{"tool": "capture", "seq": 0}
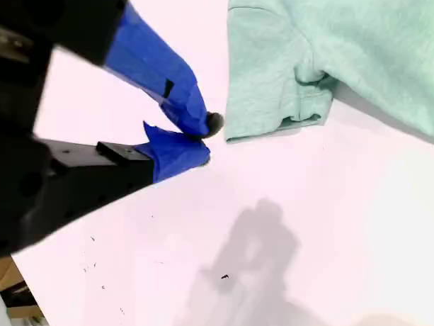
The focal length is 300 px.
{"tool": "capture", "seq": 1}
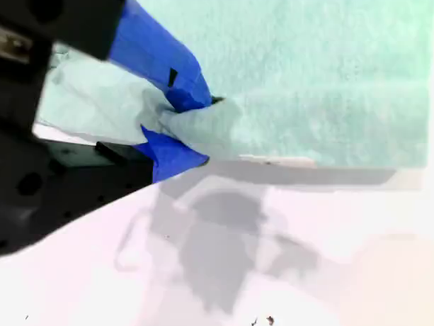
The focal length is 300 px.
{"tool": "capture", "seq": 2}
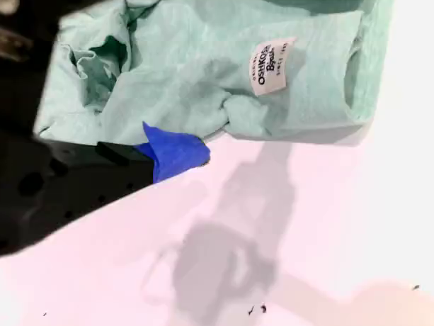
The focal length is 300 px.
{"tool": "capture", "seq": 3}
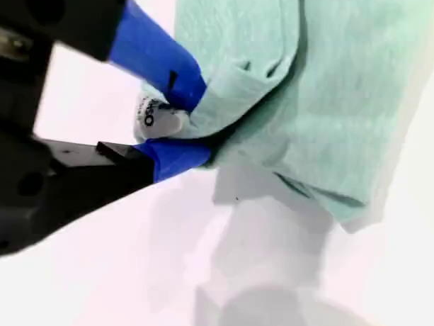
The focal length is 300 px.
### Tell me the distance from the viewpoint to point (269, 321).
Close to 11.6 cm.

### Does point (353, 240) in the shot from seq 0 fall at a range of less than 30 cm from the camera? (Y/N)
Y

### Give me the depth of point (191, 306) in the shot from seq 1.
Approximately 12.9 cm.

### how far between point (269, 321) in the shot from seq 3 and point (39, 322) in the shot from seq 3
~21.9 cm

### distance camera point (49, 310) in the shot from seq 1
Depth: 17.5 cm.

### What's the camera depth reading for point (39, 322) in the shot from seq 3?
25.1 cm from the camera.

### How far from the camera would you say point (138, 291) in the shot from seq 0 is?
Around 21.1 cm.

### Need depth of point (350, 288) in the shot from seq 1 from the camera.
The camera is 9.9 cm from point (350, 288) in the shot from seq 1.

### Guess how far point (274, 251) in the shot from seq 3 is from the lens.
12.4 cm or so.

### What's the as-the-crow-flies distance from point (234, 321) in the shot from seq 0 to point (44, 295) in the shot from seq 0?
That's roughly 17.5 cm.

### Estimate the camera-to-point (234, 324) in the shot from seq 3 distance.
Roughly 12.7 cm.

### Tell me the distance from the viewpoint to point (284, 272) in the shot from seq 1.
It's about 11.1 cm away.

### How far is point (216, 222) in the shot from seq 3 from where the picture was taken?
15.4 cm.

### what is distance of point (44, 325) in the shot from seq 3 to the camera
24.8 cm from the camera.

